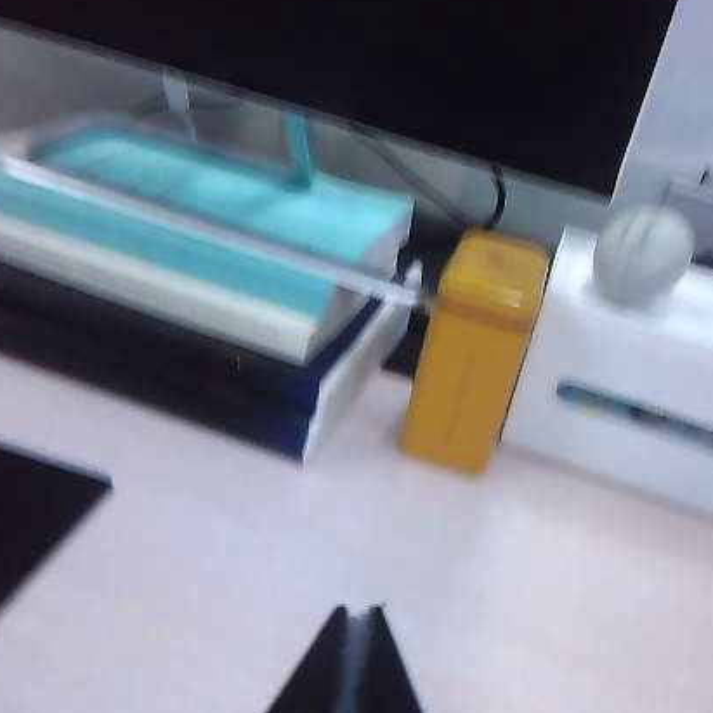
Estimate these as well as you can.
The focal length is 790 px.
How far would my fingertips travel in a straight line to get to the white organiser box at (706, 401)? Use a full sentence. Measured from the fingertips, the white organiser box at (706, 401) is 431mm away.
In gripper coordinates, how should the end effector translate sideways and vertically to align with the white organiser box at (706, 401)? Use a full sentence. The alignment correction needed for the white organiser box at (706, 401) in gripper coordinates is 173mm to the right and 224mm down.
